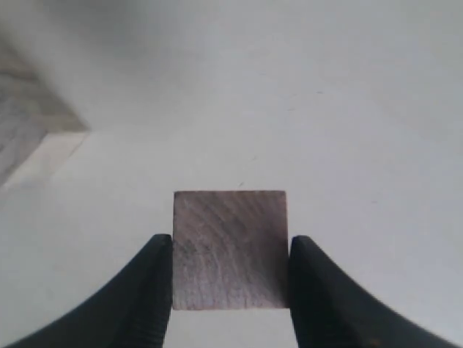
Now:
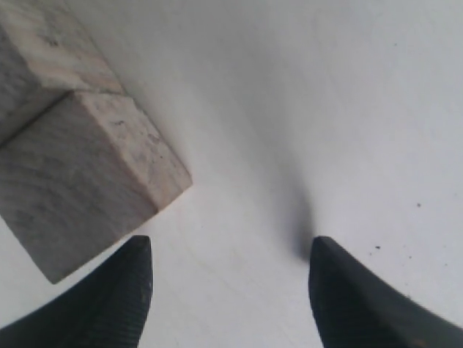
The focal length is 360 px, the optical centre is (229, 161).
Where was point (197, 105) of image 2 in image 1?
[137, 128]
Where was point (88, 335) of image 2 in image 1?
on the gripper
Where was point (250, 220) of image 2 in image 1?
[177, 186]
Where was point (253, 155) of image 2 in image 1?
[172, 150]
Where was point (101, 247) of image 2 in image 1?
moved
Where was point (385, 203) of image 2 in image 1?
[244, 162]
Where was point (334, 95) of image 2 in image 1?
[206, 111]
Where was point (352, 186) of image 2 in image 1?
[226, 157]
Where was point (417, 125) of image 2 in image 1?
[250, 120]
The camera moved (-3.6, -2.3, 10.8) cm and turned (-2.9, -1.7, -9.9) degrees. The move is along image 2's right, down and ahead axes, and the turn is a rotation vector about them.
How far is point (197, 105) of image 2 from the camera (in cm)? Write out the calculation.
Same point in image 1: (137, 128)
Lens distortion: small
Without the rotation = (137, 128) rotated by (2.9, 1.7, 9.9) degrees = (156, 95)
Shift in x = 156 - 197 = -41 px
Pixels from centre = 156 - 229 = -73 px
Depth = (focal length * move right - pixels from centre * move ahead) / shift = (360 * (-3.6) - (-73) * 10.8) / (-41) = (-1296 - (-788.4)) / (-41) = -507.6 / (-41) = 12.4 cm
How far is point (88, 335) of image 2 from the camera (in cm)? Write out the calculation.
Same point in image 1: it moves with the camera, so can't triangulate
Depth ~ 6.9 cm
